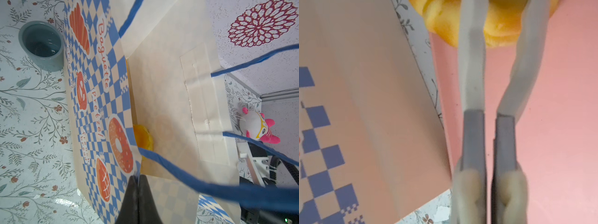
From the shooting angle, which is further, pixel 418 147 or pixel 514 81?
pixel 418 147

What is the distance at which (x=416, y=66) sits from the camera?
0.923 ft

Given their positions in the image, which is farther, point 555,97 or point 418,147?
point 418,147

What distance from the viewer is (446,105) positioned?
0.255 metres

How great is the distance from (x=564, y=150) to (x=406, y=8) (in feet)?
0.562

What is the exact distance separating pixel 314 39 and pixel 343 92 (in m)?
0.035

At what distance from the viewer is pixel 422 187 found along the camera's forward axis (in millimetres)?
237

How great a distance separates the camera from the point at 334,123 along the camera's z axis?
203 millimetres

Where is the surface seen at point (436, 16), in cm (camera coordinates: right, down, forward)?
(-0.4, -4.5, 16.9)

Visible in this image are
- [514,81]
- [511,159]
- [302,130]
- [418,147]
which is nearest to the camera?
[511,159]

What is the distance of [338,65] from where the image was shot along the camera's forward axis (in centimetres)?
22.1

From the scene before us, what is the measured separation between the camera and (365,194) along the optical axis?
0.201 metres

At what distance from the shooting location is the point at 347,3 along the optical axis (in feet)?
0.813

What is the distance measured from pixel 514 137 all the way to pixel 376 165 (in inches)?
5.53

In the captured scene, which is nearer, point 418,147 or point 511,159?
point 511,159

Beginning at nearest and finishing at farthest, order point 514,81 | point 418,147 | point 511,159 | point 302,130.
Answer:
1. point 511,159
2. point 514,81
3. point 302,130
4. point 418,147

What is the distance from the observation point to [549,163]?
205mm

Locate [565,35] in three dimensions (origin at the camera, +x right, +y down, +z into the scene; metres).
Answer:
(0.071, -0.043, 0.183)

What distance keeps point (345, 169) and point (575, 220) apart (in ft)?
0.501

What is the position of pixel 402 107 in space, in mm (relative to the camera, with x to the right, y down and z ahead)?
(-33, -2, 250)

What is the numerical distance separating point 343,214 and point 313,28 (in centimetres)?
11.2

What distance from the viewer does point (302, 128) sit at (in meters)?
0.186
